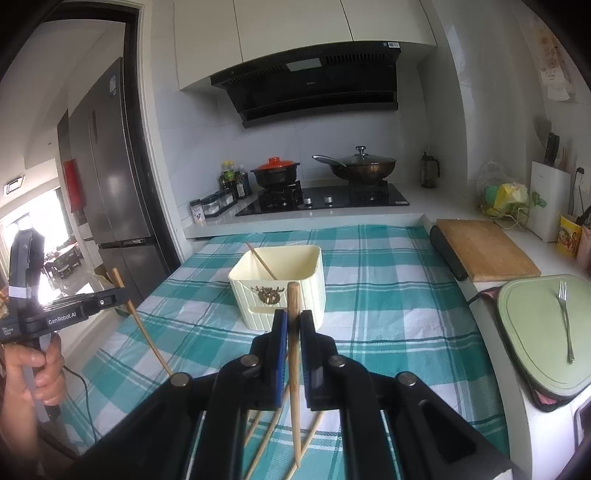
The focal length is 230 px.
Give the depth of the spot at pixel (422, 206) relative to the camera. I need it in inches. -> Seen from the camera, the spot at pixel (422, 206) lies at a depth of 30.2 inches.
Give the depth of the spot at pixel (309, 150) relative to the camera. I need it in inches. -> Seen from the camera, the spot at pixel (309, 150) lies at a depth of 48.5 inches.
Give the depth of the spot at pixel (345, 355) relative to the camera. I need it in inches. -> Seen from the camera, the spot at pixel (345, 355) lies at a depth of 13.8 inches.
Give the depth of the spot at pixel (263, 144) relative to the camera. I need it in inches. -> Seen from the camera, the spot at pixel (263, 144) lies at a depth of 50.2 inches.
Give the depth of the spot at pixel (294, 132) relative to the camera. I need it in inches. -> Seen from the camera, the spot at pixel (294, 132) lies at a depth of 47.2 inches.
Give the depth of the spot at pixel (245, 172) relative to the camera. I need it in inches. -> Seen from the camera, the spot at pixel (245, 172) lies at a depth of 53.2 inches.
